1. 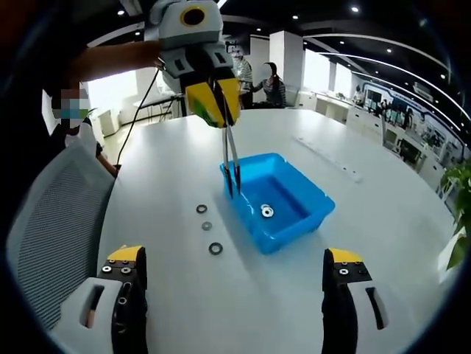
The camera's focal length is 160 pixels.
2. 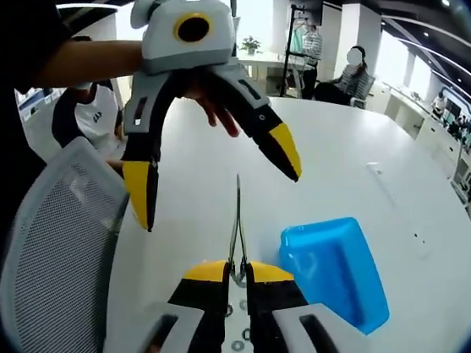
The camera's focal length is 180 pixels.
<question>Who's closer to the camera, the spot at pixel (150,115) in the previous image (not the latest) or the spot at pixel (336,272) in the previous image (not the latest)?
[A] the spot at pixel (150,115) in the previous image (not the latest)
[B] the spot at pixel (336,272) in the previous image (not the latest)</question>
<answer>[B] the spot at pixel (336,272) in the previous image (not the latest)</answer>
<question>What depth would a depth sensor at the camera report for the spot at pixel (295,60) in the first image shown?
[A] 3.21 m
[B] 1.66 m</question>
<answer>[A] 3.21 m</answer>
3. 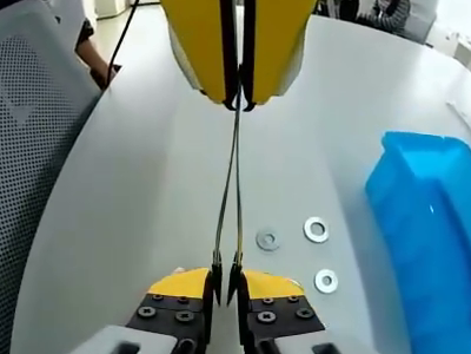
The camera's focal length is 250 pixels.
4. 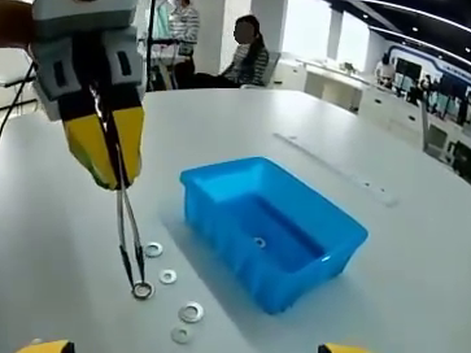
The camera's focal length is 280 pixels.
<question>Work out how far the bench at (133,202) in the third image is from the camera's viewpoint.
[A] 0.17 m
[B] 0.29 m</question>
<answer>[A] 0.17 m</answer>
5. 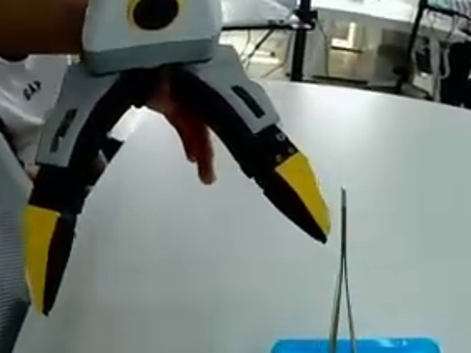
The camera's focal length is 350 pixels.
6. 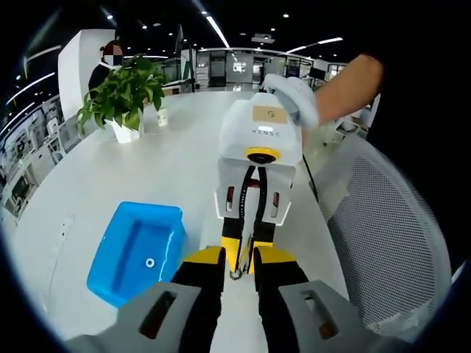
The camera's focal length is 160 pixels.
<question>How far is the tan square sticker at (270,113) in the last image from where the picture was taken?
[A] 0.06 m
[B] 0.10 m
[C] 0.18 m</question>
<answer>[B] 0.10 m</answer>
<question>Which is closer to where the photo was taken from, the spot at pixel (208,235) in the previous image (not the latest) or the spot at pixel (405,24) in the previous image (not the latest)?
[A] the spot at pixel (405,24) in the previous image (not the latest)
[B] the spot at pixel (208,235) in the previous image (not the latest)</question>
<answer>[B] the spot at pixel (208,235) in the previous image (not the latest)</answer>
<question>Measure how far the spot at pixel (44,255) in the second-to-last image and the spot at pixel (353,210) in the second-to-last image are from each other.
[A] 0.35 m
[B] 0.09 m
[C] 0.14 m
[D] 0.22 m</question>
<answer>[A] 0.35 m</answer>
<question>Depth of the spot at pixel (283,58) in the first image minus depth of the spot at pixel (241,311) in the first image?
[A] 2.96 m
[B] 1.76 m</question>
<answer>[A] 2.96 m</answer>
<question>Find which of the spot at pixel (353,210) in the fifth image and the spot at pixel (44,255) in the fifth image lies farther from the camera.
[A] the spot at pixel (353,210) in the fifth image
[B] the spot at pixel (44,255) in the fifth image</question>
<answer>[A] the spot at pixel (353,210) in the fifth image</answer>
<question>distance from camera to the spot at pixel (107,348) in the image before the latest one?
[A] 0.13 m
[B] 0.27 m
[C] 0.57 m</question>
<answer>[B] 0.27 m</answer>
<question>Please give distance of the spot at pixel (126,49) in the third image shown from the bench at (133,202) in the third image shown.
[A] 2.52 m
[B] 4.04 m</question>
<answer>[A] 2.52 m</answer>
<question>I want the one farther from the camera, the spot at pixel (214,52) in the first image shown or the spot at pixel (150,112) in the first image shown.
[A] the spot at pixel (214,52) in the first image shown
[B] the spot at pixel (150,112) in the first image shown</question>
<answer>[B] the spot at pixel (150,112) in the first image shown</answer>
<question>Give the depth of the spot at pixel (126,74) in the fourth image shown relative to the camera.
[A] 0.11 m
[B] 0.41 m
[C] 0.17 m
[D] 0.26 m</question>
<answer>[C] 0.17 m</answer>
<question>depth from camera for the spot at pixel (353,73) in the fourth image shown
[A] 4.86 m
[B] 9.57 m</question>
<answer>[A] 4.86 m</answer>
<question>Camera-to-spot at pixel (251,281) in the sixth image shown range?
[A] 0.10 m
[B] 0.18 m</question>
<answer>[B] 0.18 m</answer>
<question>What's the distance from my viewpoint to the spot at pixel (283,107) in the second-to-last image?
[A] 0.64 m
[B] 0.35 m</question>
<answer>[A] 0.64 m</answer>
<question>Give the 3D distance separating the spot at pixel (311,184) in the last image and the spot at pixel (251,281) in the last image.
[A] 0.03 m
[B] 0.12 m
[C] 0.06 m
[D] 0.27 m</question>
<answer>[D] 0.27 m</answer>
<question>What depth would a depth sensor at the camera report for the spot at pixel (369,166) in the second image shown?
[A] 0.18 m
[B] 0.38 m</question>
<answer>[B] 0.38 m</answer>
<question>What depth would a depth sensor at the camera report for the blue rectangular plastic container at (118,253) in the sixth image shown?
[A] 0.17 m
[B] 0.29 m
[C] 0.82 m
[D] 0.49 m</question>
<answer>[A] 0.17 m</answer>
